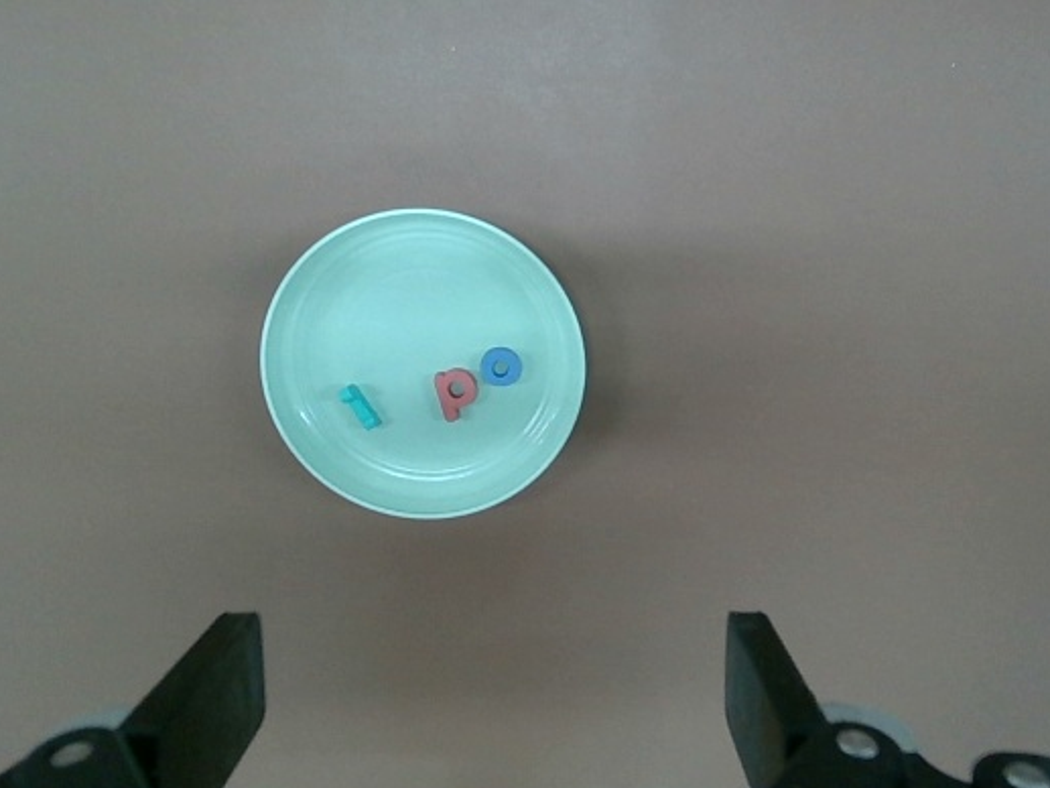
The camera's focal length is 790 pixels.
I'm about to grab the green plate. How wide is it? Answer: 199 millimeters
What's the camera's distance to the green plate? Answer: 493 millimeters
